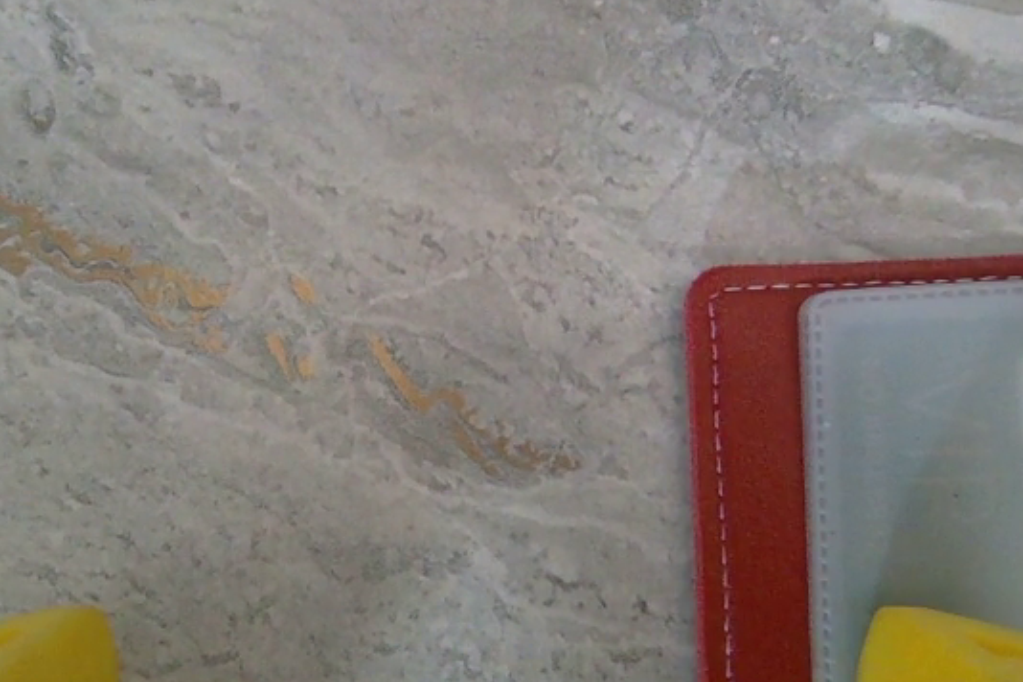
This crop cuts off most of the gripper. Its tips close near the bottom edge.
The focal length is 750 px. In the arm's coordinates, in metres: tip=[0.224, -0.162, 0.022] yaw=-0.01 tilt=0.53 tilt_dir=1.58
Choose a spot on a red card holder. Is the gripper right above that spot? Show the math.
Red card holder: pixel (742, 309)
Spot straight below the gripper: (488, 630)
Gap right in the picture ≈ 0.035 m
Gap up in the picture ≈ 0.044 m
Picture right, in the arm's axes = (cos(yaw), sin(yaw)) = (cos(-0.01), sin(-0.01)) = (1.000, -0.010)
Picture up, in the arm's axes = (-sin(yaw), cos(yaw)) = (0.010, 1.000)
Move = gap right × picture right + gap up × picture up = 0.035 × (1.000, -0.010) + 0.044 × (0.010, 1.000) = (0.035, 0.044) m
Target = tip + move = (0.224, -0.162) + (0.035, 0.044) = (0.259, -0.118) m
Distance to move = √(0.035² + 0.044²) = 0.056 m
Lined up (within 0.02 m)? 0.056 ≥ 0.02, so no
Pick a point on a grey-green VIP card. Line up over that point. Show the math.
Grey-green VIP card: pixel (941, 387)
Spot straight below the gripper: (488, 630)
Gap right in the picture ≈ 0.062 m
Gap up in the picture ≈ 0.034 m
Picture right, in the arm's axes = (cos(yaw), sin(yaw)) = (cos(-0.01), sin(-0.01)) = (1.000, -0.010)
Picture up, in the arm's axes = (-sin(yaw), cos(yaw)) = (0.010, 1.000)
Move = gap right × picture right + gap up × picture up = 0.062 × (1.000, -0.010) + 0.034 × (0.010, 1.000) = (0.062, 0.033) m
Target = tip + move = (0.224, -0.162) + (0.062, 0.033) = (0.286, -0.129) m
Distance to move = √(0.062² + 0.033²) = 0.070 m
Already lined up (within 0.02 m)? 0.070 ≥ 0.02, so no
